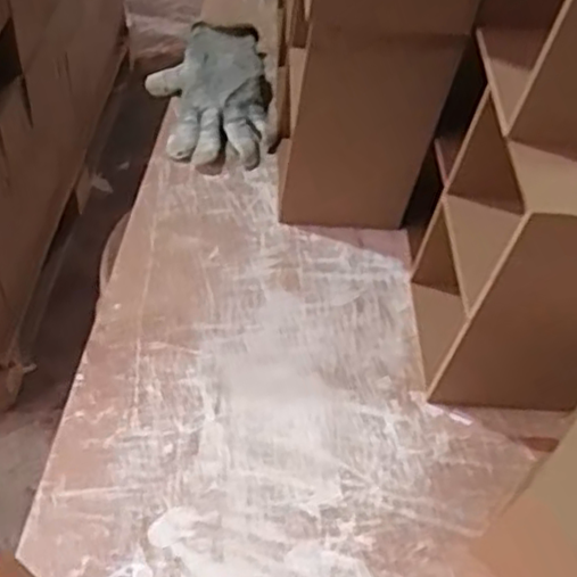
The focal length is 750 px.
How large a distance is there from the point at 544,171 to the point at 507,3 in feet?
0.382

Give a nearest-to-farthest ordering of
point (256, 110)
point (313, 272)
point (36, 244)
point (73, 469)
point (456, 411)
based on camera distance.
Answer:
point (73, 469) < point (456, 411) < point (313, 272) < point (256, 110) < point (36, 244)

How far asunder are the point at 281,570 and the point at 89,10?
3.818ft

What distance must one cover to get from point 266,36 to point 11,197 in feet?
1.795

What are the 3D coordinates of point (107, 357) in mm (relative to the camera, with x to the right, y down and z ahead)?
(-138, 52, 575)

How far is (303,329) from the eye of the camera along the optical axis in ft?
2.000

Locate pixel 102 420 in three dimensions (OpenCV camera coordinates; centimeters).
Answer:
(-13.3, 9.4, 54.7)

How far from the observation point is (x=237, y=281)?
24.92 inches

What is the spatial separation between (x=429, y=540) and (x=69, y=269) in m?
1.084

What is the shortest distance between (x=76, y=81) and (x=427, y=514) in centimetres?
110.6

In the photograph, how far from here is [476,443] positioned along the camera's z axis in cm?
57.2

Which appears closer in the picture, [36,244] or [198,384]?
[198,384]

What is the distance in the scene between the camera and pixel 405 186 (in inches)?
24.98

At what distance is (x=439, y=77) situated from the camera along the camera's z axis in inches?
21.17

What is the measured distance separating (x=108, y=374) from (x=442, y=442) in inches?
9.71

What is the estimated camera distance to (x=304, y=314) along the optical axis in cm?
61.9

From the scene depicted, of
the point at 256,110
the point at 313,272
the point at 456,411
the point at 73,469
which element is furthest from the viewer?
the point at 256,110

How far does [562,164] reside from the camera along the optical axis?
429mm

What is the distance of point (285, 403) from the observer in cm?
57.1

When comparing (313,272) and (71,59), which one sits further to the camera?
(71,59)

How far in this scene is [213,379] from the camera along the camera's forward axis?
0.577 m

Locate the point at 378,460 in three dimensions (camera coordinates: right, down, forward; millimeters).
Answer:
(61, 118, 555)

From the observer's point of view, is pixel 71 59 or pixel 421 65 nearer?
pixel 421 65
